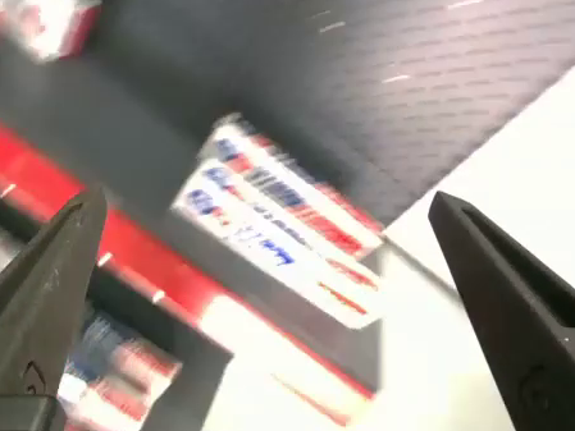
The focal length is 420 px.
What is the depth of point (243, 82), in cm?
55.2
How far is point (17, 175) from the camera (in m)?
0.34
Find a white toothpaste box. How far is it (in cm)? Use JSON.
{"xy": [215, 210], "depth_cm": 36.8}
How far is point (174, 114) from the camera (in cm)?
47.2
